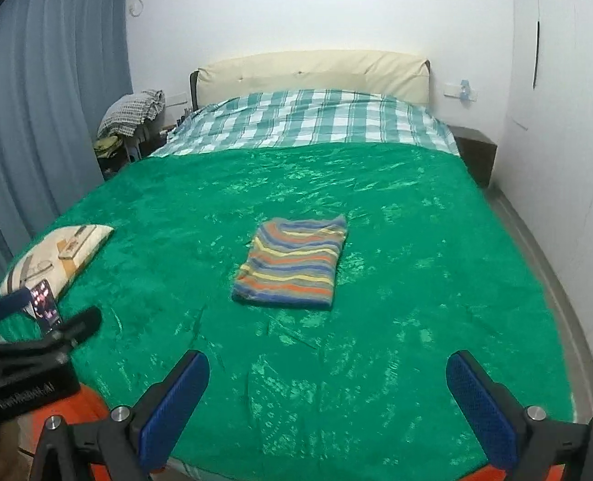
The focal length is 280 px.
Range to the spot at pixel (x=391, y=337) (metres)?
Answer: About 0.403 metres
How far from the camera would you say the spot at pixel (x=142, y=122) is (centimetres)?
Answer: About 184.8 centimetres
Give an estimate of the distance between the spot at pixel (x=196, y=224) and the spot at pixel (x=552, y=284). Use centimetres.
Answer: About 160.5 centimetres
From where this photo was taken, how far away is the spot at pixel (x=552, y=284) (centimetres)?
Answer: About 96.4 centimetres
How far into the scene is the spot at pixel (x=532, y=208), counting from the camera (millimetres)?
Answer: About 1238 millimetres
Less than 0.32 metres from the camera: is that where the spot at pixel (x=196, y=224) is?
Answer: Nope
